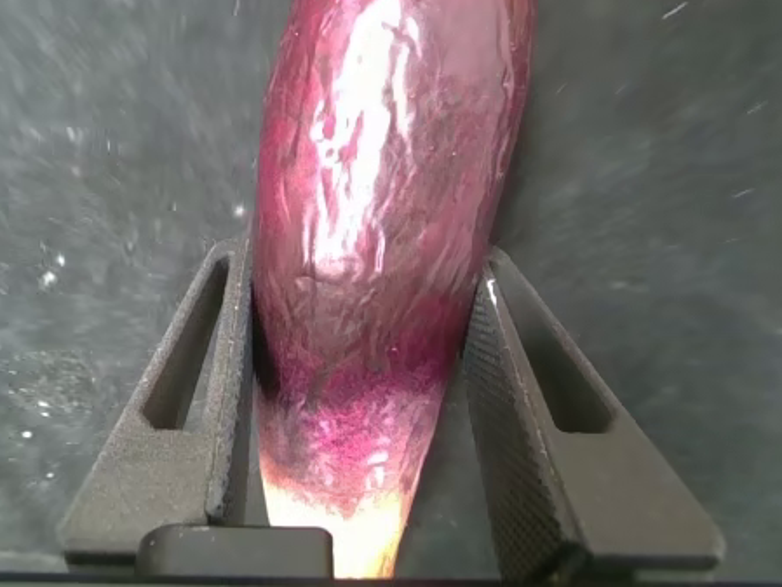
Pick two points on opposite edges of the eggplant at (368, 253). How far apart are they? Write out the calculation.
Physical size: about 4.1 cm
Edges: (253, 224), (476, 280)
Apparent size = sqrt((476 - 253)^2 + (280 - 224)^2) = 230 px
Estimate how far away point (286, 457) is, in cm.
11.4
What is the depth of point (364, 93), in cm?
8.8
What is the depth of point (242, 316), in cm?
10.2
